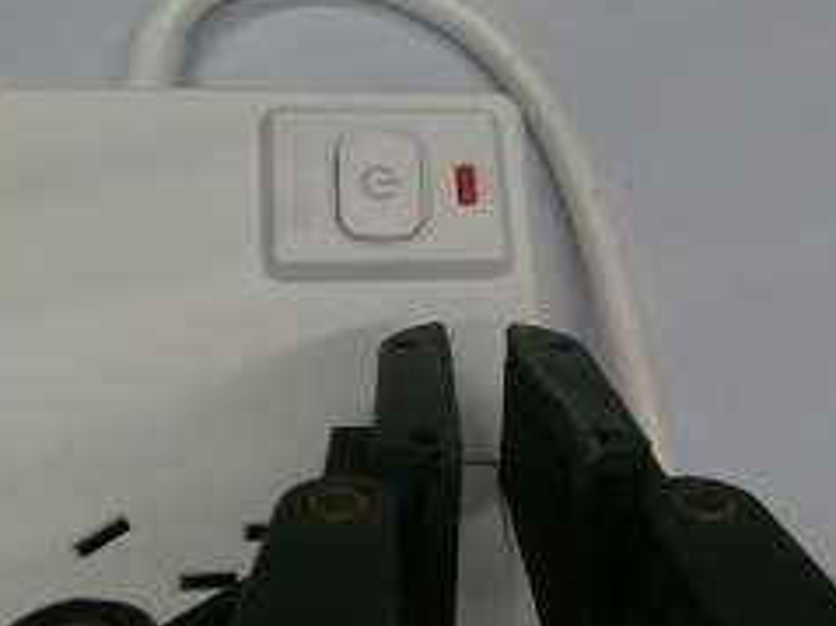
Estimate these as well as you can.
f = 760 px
If the gripper were directly over the white switch button at (379, 155) but should be over the power strip, which way should it shift to correct the error, right or left?
left
From the camera's view, which of left or right makes the statement 'the power strip lies to the ___ of the white switch button at (379, 155)' true?
left
